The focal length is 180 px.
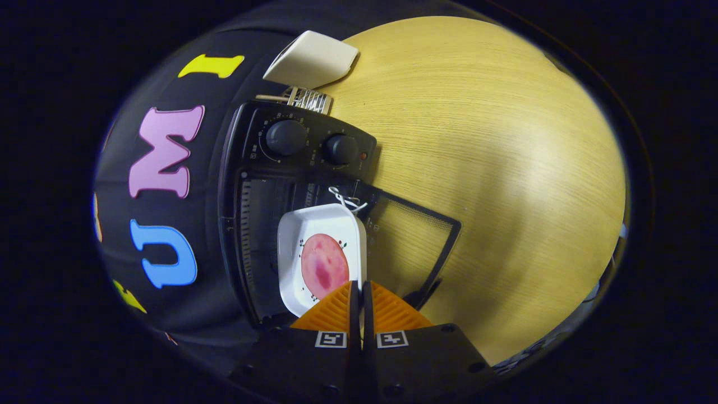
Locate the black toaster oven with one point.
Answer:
(297, 185)

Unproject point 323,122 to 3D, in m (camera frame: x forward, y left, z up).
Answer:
(0.162, 0.040, 0.100)

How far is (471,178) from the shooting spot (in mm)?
174

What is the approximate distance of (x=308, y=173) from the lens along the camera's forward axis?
0.592 ft

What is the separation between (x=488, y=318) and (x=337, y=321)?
193 millimetres

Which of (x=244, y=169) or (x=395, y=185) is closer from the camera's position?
(x=244, y=169)

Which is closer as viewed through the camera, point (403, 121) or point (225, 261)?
point (225, 261)

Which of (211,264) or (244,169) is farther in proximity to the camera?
(211,264)

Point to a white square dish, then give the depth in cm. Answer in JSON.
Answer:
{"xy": [294, 247], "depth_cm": 22.8}

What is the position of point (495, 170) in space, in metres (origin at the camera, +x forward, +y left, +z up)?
(0.154, -0.138, 0.047)

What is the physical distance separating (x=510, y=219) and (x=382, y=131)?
220 millimetres

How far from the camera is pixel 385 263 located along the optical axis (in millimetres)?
248

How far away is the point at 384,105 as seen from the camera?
0.246 m

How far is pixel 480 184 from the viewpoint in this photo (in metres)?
0.168

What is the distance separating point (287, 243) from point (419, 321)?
20.0 centimetres

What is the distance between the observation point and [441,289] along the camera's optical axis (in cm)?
19.3

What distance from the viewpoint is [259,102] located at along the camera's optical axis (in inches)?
4.48

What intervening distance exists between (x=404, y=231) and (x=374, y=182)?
95 mm

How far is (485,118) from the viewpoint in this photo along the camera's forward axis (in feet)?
0.492
